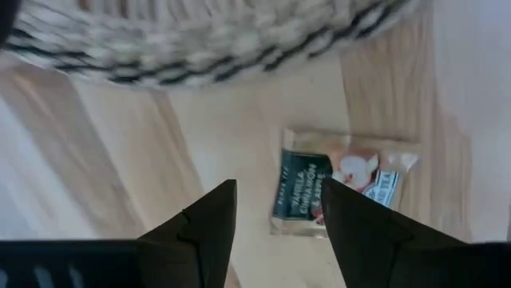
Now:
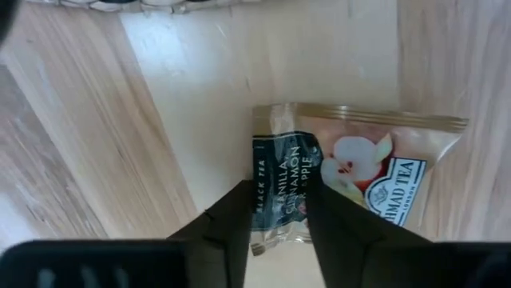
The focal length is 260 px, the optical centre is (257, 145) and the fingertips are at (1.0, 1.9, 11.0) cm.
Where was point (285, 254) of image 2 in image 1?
[295, 241]
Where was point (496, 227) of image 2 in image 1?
[440, 221]
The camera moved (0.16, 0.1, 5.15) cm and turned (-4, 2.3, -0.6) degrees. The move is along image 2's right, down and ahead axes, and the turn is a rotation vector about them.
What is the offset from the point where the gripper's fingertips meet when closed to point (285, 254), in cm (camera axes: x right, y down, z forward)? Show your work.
In image 1: (295, 241)
Lens distortion: small
Without the rotation = (295, 241) rotated by (4, -2.3, 0.6) degrees = (283, 221)
Shift in y = 221 - 254 = -33 px
Pixels from centre = 221 - 145 = 76 px
Depth = (focal length * move down - pixels from centre * move ahead) / shift = (260 * 0.1 - 76 * 5.15) / (-33) = (26 - 391.4) / (-33) = -365.4 / (-33) = 11.1 cm
Right of the camera = (x - centre x) * depth / focal length = (285 - 257) * 11.1 / 260 = 1.2 cm
Down from the camera = (y - centre y) * depth / focal length = (254 - 145) * 11.1 / 260 = 4.7 cm
From the fingertips = (right, down, depth) - fingertips = (1.2, 4.7, 11.1) - (1.0, 1.9, 11.0) = (0.2, 2.8, 0.1) cm
Between the fingers? no
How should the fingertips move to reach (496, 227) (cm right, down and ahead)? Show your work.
In image 1: (440, 221)
Lens distortion: small
Without the rotation = (440, 221) rotated by (4, -2.3, 0.6) degrees = (421, 202)
Shift in x = 421 - 496 = -75 px
Pixels from centre = 421 - 257 = 164 px
Depth = (focal length * move right - pixels from centre * move ahead) / shift = (260 * 0.16 - 164 * 5.15) / (-75) = (41.6 - 844.6) / (-75) = -803 / (-75) = 10.7 cm
Right of the camera: about 10.0 cm
Down from the camera: about 3.4 cm
From the fingertips = (right, down, depth) - fingertips = (10.0, 3.4, 10.7) - (1.0, 1.9, 11.0) = (9.0, 1.5, -0.3) cm
Between the fingers? no
